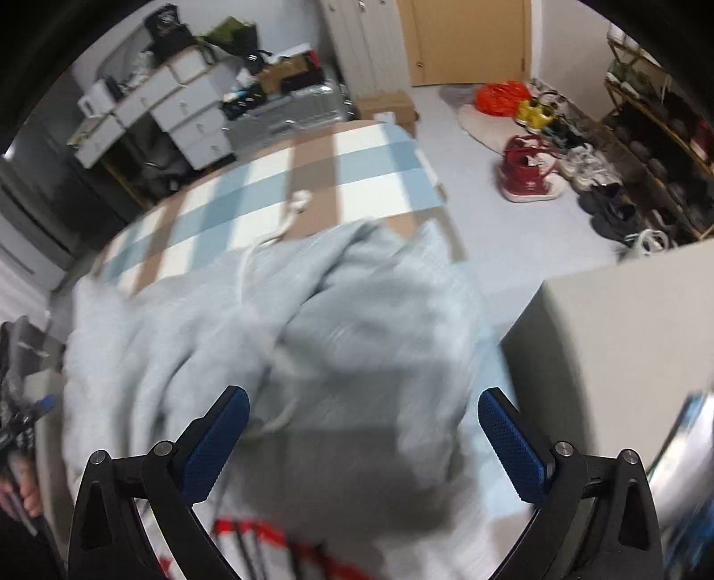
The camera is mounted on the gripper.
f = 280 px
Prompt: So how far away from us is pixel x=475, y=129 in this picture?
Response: 918 mm.

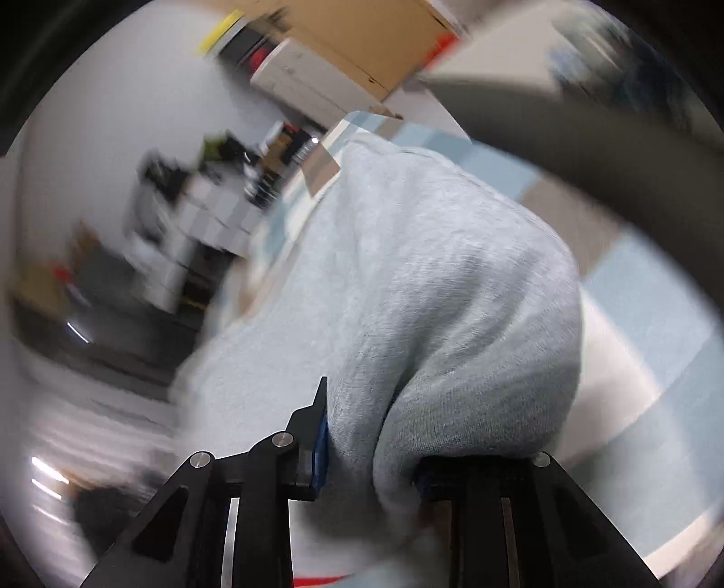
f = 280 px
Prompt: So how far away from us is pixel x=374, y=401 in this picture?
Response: 81 mm.

